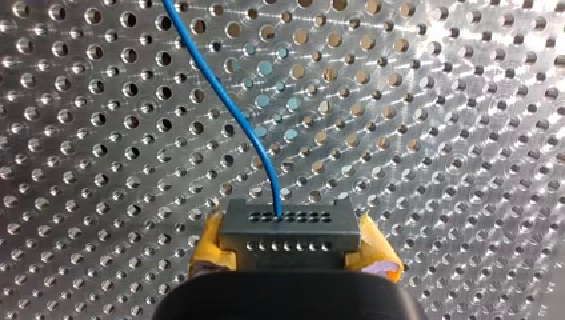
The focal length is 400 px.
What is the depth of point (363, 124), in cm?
25.7
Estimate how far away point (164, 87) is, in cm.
24.9
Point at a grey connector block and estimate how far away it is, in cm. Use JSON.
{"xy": [303, 240], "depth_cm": 12.8}
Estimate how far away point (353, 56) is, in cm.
24.4
